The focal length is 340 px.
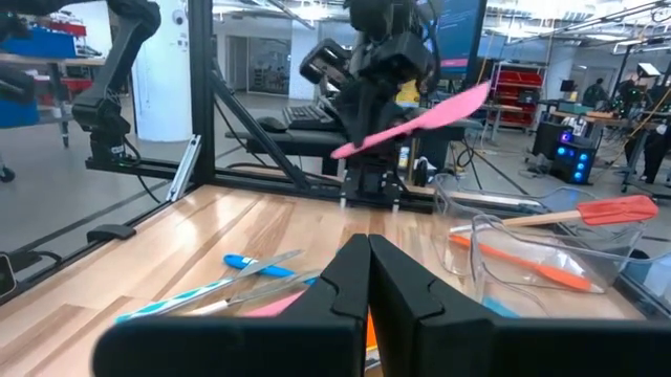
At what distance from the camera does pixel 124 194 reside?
103.60 inches

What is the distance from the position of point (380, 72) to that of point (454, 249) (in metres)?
0.306

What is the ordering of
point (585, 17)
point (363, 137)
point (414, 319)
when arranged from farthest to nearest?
1. point (585, 17)
2. point (363, 137)
3. point (414, 319)

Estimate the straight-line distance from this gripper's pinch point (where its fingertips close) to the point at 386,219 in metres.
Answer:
0.549

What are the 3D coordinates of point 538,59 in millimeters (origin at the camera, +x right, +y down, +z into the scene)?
(2916, -1884, 4888)

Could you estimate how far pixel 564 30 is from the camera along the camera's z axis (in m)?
4.749

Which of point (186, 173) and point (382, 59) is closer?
point (382, 59)

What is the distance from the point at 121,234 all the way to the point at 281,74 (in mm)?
4785

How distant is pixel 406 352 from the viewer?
0.216 ft

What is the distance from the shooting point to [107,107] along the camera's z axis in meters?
0.698

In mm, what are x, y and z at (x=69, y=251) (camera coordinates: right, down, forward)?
(-351, 82, 447)

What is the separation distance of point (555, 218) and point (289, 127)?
759 millimetres

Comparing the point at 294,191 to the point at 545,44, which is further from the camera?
the point at 545,44

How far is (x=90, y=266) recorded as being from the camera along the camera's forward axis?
422 mm

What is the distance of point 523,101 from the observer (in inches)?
196.68

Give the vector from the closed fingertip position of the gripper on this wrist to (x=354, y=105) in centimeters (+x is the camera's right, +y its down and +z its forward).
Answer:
(1.3, -12.3, 31.2)

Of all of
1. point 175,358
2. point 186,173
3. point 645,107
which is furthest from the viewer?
point 645,107

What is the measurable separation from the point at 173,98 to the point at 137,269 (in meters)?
3.819

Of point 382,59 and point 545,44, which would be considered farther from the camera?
point 545,44

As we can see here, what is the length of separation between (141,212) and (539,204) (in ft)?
2.586

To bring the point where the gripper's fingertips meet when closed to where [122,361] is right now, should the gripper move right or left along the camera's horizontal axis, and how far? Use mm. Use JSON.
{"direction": "left", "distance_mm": 33}

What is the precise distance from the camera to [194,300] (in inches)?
14.80

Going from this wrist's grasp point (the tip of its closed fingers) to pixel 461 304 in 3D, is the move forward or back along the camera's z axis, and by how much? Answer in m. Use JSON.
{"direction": "back", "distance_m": 0.046}

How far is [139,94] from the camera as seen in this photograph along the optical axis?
3.782 m

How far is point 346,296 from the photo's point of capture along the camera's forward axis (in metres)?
0.066

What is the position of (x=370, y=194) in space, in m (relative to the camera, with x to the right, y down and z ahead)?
(0.071, 0.009, 0.705)

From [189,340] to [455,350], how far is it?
0.033 meters
